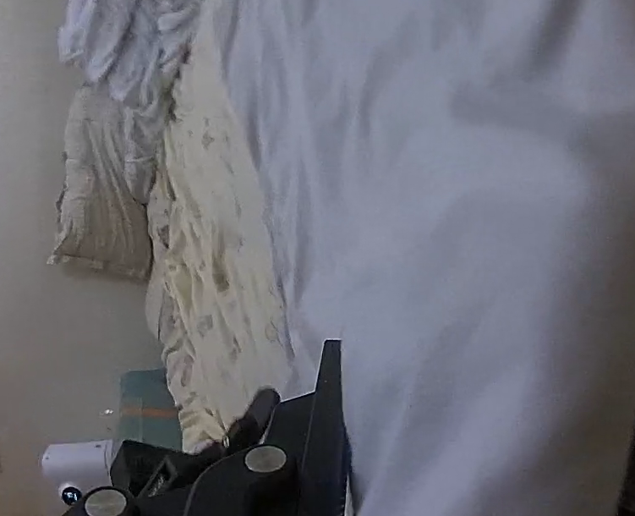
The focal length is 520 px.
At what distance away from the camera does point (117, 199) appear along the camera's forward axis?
1.63m

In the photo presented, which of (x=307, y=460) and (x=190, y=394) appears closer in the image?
(x=307, y=460)

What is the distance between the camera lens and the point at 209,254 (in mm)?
786

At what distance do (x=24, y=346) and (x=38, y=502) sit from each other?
0.57 metres

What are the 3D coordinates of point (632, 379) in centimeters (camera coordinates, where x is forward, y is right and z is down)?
(6.4, 4.5, 1.9)

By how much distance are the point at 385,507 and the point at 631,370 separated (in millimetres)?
42

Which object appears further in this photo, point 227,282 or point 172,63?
point 172,63

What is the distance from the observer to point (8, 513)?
4.829 feet

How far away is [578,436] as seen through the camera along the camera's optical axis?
0.202 ft

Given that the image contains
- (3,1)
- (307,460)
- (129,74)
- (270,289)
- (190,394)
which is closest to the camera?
(307,460)

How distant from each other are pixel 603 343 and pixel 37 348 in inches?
72.42

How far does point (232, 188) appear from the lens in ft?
1.88

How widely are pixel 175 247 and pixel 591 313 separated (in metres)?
1.23

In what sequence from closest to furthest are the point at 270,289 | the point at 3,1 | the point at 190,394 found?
the point at 270,289 → the point at 190,394 → the point at 3,1

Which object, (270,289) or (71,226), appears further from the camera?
(71,226)

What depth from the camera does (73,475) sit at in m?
1.31

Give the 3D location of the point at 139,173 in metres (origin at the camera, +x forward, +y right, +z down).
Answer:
(1.531, -0.553, -0.251)

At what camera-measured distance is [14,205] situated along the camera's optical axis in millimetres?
1591

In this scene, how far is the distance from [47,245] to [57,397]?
51.5 cm

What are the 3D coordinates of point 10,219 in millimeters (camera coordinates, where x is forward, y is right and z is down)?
(1582, -1073, -112)

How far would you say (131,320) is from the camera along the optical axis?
1.70 metres

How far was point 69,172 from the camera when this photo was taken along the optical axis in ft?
5.31

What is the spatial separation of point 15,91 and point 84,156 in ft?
1.38
